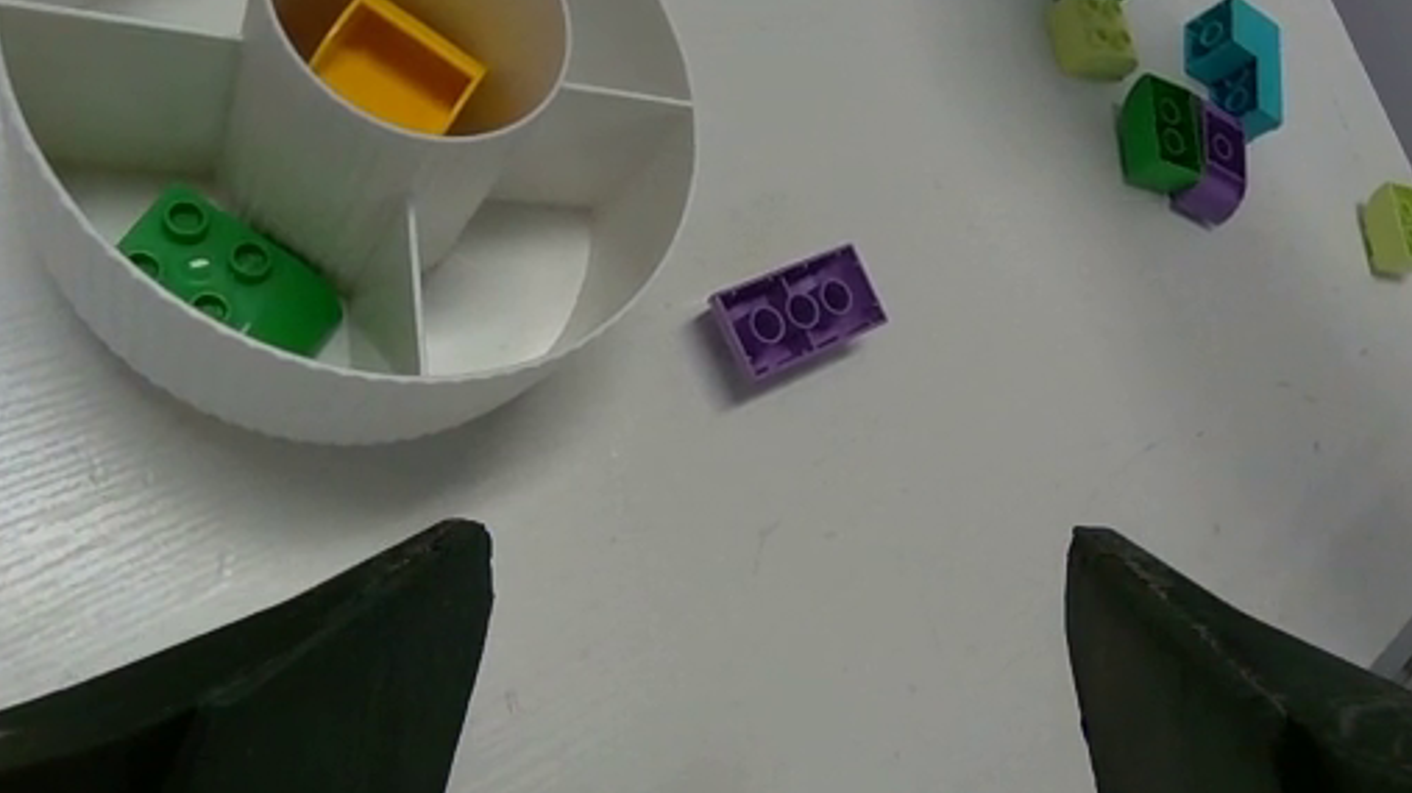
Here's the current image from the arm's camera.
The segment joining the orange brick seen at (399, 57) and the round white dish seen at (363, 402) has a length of 85 mm.
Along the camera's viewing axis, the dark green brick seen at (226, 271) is 257 mm out.
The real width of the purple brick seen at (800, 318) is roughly 34 mm.
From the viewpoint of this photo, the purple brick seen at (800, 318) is 385 mm away.
